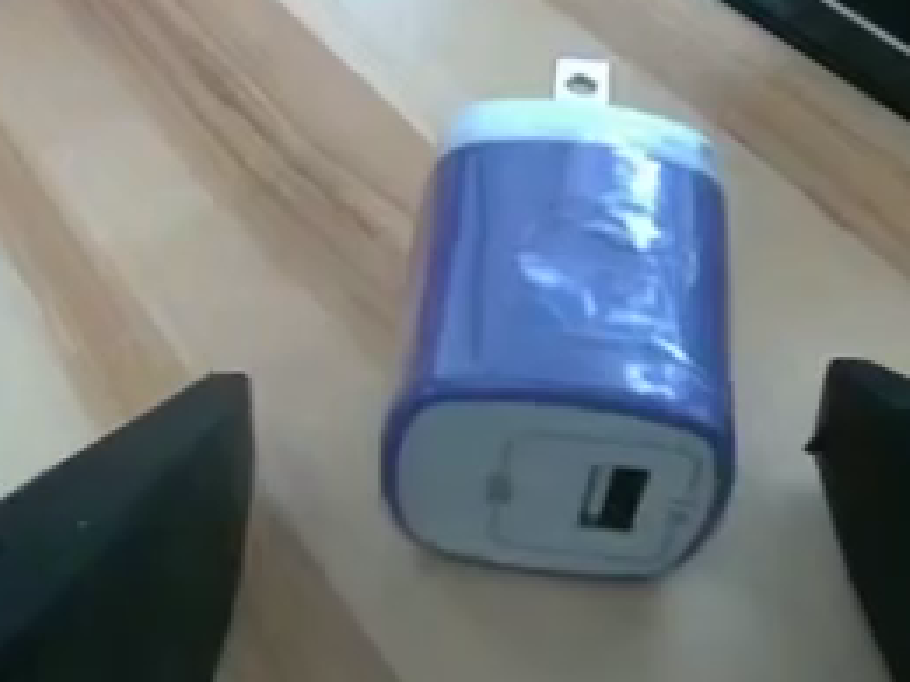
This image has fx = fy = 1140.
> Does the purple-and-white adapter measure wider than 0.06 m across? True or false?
False.
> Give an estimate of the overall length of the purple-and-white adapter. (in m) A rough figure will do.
Estimated 0.04 m.
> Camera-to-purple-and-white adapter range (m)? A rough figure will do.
Roughly 0.09 m.
